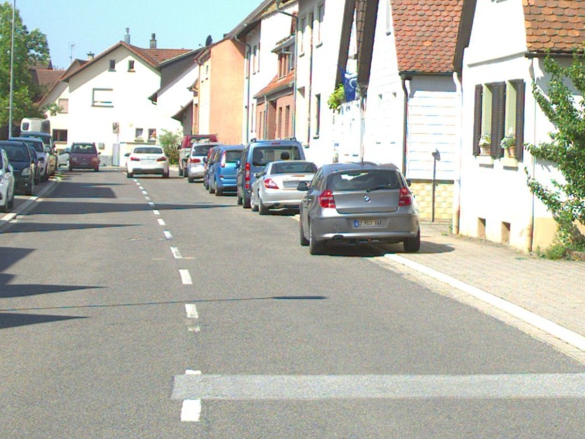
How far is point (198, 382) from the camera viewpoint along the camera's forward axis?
14070 mm

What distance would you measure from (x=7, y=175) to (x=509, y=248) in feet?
59.1

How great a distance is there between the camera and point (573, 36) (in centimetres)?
3057

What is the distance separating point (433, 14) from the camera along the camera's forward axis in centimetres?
4489

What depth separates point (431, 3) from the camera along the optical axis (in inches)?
1777

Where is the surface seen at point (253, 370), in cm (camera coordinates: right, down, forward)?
(-29, 112, 1493)

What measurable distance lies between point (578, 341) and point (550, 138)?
14023mm

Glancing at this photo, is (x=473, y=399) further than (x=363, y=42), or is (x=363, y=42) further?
(x=363, y=42)

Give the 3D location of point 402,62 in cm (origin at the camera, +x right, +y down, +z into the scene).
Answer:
(269, -383, 4844)

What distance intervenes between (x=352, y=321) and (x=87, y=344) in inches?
120

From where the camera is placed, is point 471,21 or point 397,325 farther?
point 471,21

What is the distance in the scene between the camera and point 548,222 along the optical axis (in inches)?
1213

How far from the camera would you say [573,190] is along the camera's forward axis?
100 ft

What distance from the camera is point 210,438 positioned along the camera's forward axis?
36.6ft

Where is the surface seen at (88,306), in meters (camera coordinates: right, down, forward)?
(-2.10, 0.88, 20.58)

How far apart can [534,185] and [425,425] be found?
2075 centimetres

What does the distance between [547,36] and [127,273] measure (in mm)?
8662

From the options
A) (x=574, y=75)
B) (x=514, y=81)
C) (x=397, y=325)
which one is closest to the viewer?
(x=397, y=325)

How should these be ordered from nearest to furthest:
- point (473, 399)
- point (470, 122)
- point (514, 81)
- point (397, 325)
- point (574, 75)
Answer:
point (473, 399), point (397, 325), point (574, 75), point (514, 81), point (470, 122)

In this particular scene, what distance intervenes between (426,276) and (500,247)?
6807 millimetres

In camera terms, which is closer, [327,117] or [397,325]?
[397,325]

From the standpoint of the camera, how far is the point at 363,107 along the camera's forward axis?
5692cm

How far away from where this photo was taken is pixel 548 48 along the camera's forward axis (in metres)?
30.4
